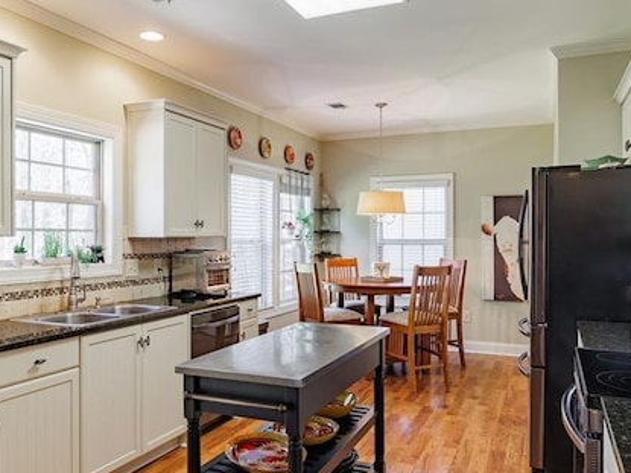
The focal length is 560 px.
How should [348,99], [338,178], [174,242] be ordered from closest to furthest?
[174,242] → [348,99] → [338,178]

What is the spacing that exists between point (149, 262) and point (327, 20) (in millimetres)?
2043

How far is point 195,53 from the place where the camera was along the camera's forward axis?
3882 mm

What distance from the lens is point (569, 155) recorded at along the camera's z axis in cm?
396

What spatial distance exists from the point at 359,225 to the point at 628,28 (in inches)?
156

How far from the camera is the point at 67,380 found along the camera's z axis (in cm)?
263

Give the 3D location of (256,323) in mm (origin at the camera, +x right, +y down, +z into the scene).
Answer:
(-468, 676, 4366)

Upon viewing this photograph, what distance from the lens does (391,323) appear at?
5.29 meters

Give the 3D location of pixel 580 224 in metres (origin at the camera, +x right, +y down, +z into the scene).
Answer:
(1.41, -0.07, 3.10)

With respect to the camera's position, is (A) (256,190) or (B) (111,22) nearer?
(B) (111,22)

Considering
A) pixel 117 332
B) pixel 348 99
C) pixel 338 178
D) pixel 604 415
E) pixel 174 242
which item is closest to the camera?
pixel 604 415

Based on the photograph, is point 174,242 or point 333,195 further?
point 333,195

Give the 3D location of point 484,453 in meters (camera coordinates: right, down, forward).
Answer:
(1.03, 1.34, 3.52)

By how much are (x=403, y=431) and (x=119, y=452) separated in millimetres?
1906

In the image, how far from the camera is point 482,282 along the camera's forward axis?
6488mm

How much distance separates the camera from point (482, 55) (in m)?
4.03

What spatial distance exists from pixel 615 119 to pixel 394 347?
2.66 metres

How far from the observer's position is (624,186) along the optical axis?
3.05m

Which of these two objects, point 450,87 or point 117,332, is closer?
point 117,332

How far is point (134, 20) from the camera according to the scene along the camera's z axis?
129 inches

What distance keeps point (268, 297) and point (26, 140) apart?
313 cm

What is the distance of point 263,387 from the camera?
1.94m

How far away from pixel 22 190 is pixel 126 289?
3.19ft
